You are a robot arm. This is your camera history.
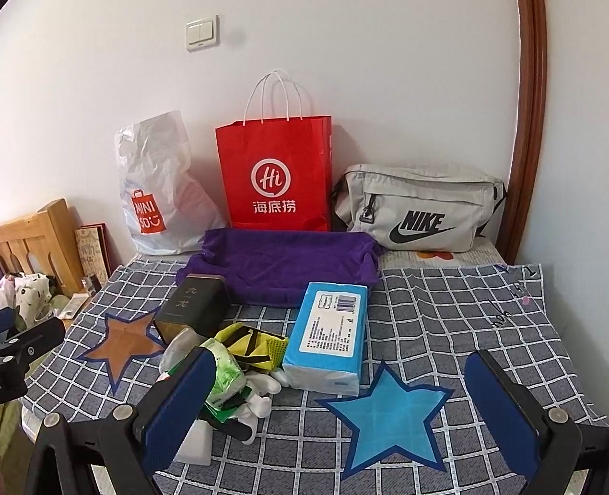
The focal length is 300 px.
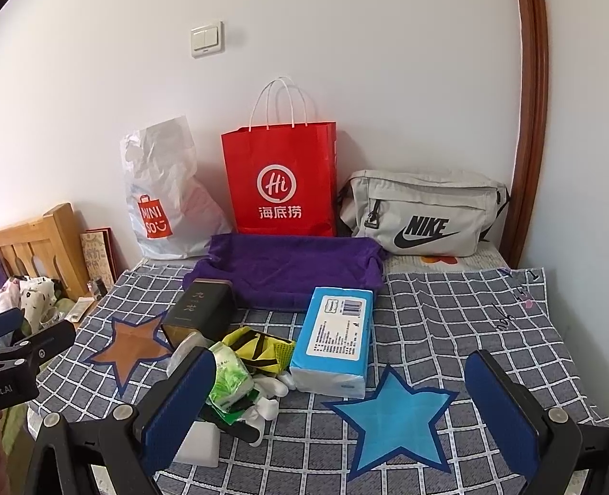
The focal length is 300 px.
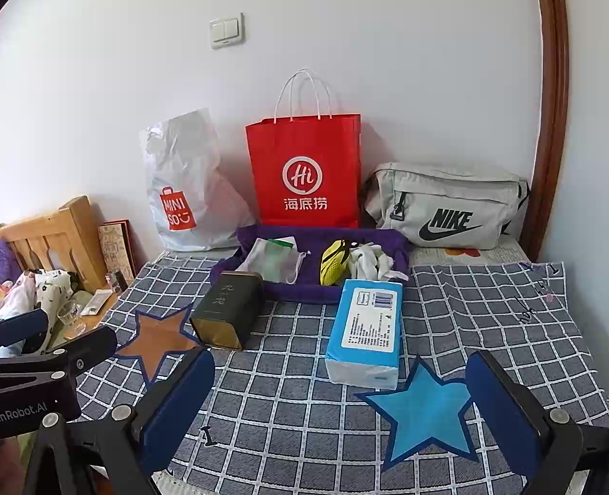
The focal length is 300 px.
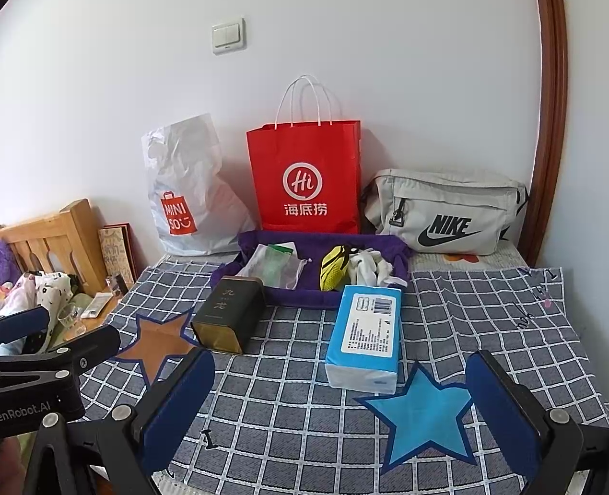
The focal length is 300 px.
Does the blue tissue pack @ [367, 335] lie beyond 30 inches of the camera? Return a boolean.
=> False
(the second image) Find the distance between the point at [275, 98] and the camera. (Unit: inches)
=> 25.3 inches.
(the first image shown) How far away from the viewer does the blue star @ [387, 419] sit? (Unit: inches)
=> 11.4 inches.
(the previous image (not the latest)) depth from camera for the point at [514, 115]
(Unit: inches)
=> 21.6 inches.
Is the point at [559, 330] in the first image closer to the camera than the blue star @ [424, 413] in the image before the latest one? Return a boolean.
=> False
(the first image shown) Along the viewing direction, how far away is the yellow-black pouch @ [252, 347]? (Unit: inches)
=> 14.8 inches.
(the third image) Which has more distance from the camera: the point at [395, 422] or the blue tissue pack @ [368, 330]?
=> The blue tissue pack @ [368, 330].
